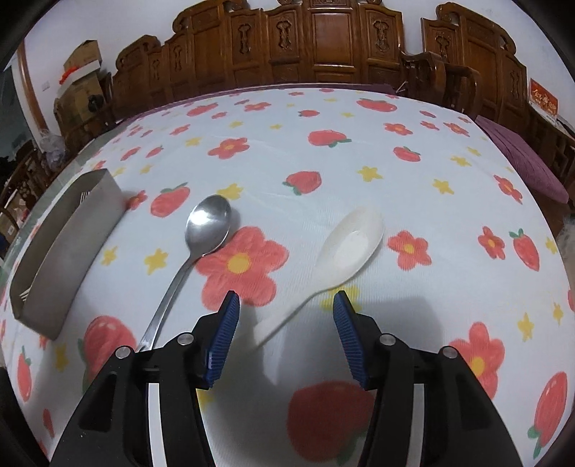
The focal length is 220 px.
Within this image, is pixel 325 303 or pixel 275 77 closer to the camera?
pixel 325 303

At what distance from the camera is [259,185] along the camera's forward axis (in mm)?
205

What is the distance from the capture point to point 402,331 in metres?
0.11

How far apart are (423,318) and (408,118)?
0.34m

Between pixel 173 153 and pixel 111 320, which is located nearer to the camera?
pixel 111 320

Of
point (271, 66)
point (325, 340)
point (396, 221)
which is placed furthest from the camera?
point (271, 66)

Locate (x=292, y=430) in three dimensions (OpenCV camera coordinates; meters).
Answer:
(0.003, 0.099, 0.085)

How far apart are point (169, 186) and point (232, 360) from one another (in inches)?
8.25

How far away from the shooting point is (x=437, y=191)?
17.8 cm

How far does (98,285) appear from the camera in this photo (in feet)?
0.51

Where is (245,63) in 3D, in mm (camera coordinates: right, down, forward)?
(-223, -970, 896)

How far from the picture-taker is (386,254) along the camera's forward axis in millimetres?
144

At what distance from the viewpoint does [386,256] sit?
5.63 inches

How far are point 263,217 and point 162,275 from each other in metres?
0.10

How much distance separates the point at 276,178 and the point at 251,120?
182 millimetres

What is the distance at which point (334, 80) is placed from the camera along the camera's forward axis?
0.85 m

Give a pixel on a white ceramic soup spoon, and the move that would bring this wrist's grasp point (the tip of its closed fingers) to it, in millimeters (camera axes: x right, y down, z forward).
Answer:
[354, 236], offset (45, -40, 16)

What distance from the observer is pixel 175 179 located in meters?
0.24
